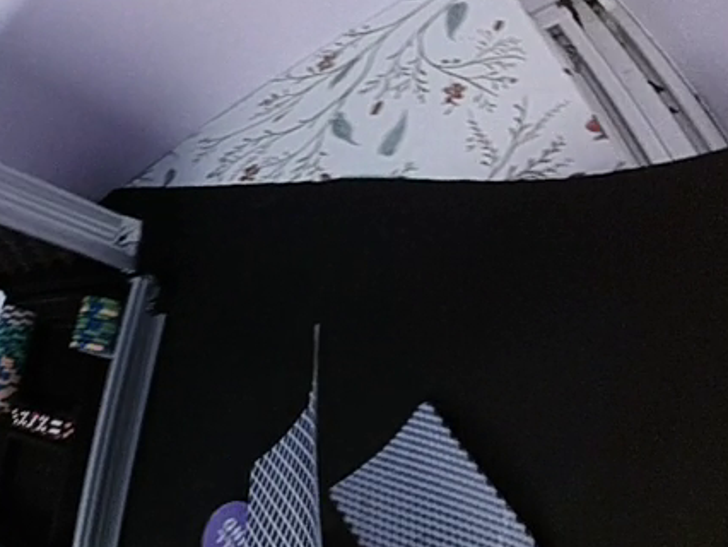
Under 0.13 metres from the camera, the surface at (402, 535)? nope
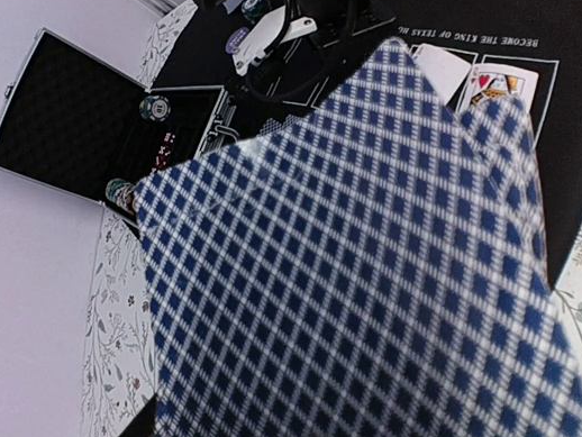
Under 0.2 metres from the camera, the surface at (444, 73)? nope
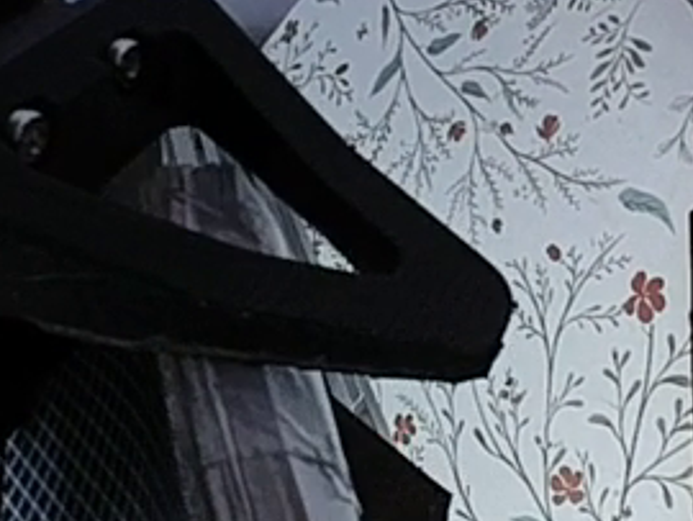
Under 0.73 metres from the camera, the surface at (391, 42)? yep
